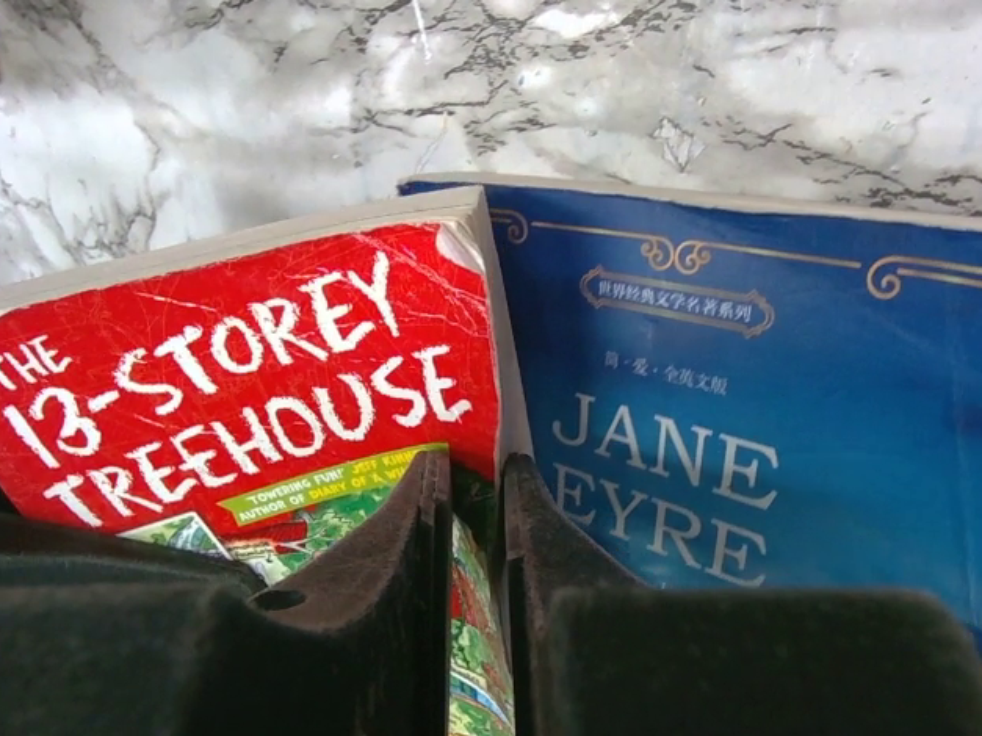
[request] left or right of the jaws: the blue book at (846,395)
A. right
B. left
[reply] A. right
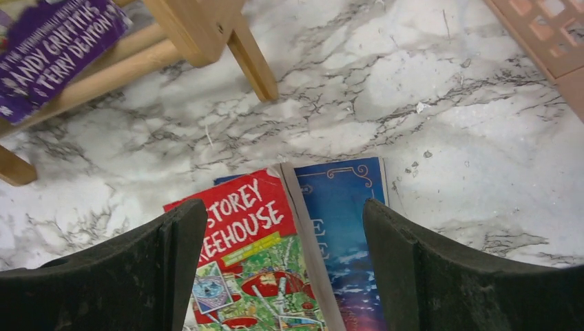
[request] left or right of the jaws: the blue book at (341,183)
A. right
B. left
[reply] A. right
